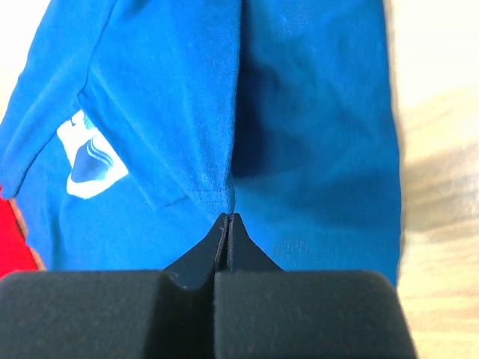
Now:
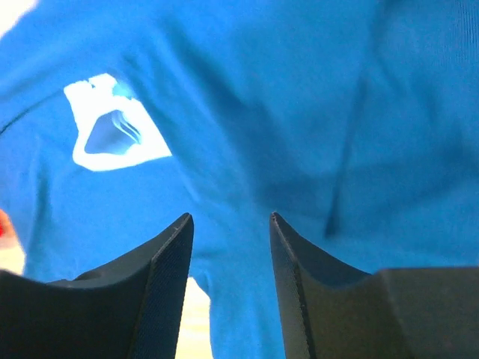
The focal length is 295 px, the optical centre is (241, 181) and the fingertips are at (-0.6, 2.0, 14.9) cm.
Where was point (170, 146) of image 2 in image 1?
[125, 164]
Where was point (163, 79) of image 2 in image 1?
[110, 104]
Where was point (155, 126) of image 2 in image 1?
[111, 147]
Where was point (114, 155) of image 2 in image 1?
[97, 181]
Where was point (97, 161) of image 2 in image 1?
[85, 188]
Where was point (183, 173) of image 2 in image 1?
[140, 186]
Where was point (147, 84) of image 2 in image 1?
[101, 112]
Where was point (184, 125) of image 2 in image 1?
[130, 140]
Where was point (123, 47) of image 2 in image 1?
[82, 84]
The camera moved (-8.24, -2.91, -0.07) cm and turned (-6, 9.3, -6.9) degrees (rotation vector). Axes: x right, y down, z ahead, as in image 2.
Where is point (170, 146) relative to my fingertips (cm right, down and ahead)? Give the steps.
In image 1: (125, 164)
Lens distortion: small
Corrected for the turn = (125, 164) rotated by (6, -9.3, 6.9) degrees = (68, 112)
Disparity in x = 68 - 170 = -102 px
Pixels from centre = 68 - 241 = -173 px
Depth = (focal length · move right - pixels from centre · move ahead) / disparity = (295 · (-8.24) - (-173) · (-0.07)) / (-102) = (-2430.8 - 12.11) / (-102) = -2442.91 / (-102) = 24.0 cm
Right of the camera = (x - centre x) · depth / focal length = (170 - 241) · 24.0 / 295 = -5.8 cm
Down from the camera = (y - centre y) · depth / focal length = (146 - 181) · 24.0 / 295 = -2.8 cm
From the fingertips = (right, down, depth) - fingertips = (-5.8, -2.8, 24.0) - (-0.6, 2.0, 14.9) = (-5.2, -4.8, 9.1) cm
Between the fingers? no
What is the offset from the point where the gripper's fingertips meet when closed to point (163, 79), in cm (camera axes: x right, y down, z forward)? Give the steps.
In image 1: (110, 104)
Lens distortion: small
Corrected for the turn = (110, 104) rotated by (6, -9.3, 6.9) degrees = (55, 40)
Disparity in x = 55 - 163 = -108 px
Pixels from centre = 55 - 241 = -186 px
Depth = (focal length · move right - pixels from centre · move ahead) / disparity = (295 · (-8.24) - (-186) · (-0.07)) / (-108) = (-2430.8 - 13.02) / (-108) = -2443.82 / (-108) = 22.6 cm
Right of the camera = (x - centre x) · depth / focal length = (163 - 241) · 22.6 / 295 = -6.0 cm
Down from the camera = (y - centre y) · depth / focal length = (79 - 181) · 22.6 / 295 = -7.8 cm
From the fingertips = (right, down, depth) - fingertips = (-6.0, -7.8, 22.6) - (-0.6, 2.0, 14.9) = (-5.4, -9.8, 7.7) cm
Between the fingers? no
